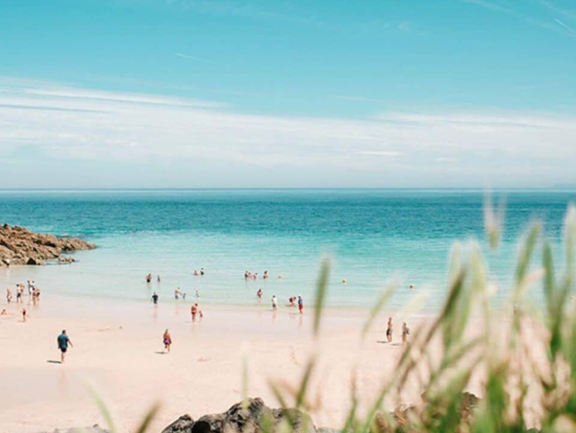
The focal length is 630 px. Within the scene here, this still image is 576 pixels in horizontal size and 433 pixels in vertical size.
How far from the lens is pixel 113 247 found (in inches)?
2891

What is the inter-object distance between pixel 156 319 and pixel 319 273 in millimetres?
33835

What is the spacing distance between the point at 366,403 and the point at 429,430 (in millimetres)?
197

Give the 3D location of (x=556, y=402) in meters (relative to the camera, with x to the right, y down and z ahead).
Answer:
(0.55, 0.38, 1.30)

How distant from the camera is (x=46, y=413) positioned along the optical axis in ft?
56.2

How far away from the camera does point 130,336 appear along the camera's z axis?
2897 cm

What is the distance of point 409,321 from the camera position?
32.2 metres

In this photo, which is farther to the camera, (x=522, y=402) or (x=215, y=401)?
(x=215, y=401)

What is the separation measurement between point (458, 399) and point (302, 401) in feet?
1.04

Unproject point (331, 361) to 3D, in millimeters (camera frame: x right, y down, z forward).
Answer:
(1518, 5107, 22119)

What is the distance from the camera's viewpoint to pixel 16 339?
2737cm

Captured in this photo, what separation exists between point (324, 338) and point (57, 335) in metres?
12.1

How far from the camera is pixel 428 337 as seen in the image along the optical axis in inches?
48.5

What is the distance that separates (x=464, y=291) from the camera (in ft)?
4.02

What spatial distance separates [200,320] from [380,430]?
3164 cm

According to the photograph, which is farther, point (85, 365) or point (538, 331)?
point (85, 365)

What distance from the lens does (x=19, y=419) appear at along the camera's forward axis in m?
16.5

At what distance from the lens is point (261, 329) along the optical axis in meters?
31.4

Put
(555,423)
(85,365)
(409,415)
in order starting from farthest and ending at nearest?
(85,365)
(409,415)
(555,423)

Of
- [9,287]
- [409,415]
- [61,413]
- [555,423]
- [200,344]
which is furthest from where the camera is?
[9,287]

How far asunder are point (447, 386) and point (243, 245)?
7554 cm

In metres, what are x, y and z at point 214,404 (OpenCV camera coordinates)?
(-2.17, 5.54, 18.57)

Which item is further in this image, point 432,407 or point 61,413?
point 61,413
